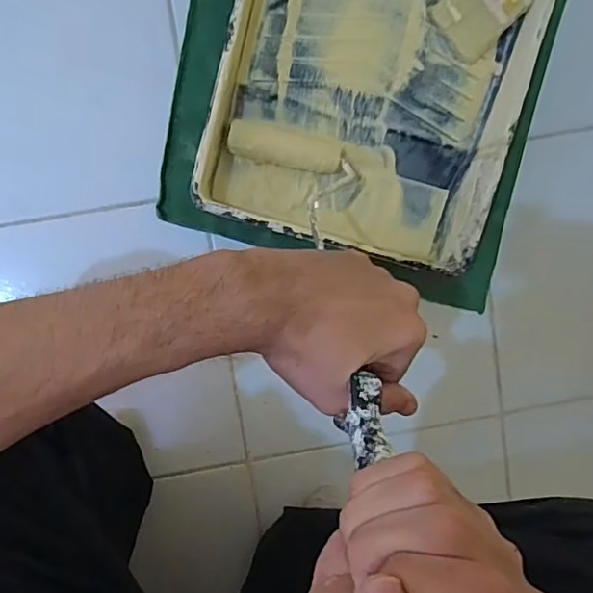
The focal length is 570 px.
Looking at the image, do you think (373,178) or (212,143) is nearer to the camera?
(212,143)

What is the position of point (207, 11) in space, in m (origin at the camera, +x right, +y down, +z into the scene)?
(-0.095, -0.280, 0.609)

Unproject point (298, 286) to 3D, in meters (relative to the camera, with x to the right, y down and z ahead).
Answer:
(-0.001, -0.003, 0.299)

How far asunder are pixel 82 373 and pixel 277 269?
0.369 ft

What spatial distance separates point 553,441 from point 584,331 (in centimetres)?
13.2

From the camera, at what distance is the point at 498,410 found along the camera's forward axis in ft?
2.20

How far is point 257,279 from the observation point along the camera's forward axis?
28.6cm

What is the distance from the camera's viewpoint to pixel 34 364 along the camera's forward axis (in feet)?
0.75

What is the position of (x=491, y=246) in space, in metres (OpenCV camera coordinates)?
(0.207, -0.047, 0.668)

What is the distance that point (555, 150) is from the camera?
67.7 cm

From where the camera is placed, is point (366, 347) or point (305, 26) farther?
point (305, 26)

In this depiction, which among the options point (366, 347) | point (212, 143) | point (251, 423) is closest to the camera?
point (366, 347)

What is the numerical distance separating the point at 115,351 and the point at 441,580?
160 millimetres

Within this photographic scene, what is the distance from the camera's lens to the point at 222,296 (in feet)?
0.90

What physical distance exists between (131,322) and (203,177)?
31.8 cm

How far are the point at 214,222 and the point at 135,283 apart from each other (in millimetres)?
355

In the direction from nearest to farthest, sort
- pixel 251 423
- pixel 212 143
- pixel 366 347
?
pixel 366 347 → pixel 212 143 → pixel 251 423

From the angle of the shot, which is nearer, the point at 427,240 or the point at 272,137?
the point at 272,137

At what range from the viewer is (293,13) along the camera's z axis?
1.949 feet

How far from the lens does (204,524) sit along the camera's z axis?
2.242 feet

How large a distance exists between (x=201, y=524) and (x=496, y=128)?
21.64 inches

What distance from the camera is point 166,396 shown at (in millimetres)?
608

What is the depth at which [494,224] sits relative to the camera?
67.5 centimetres
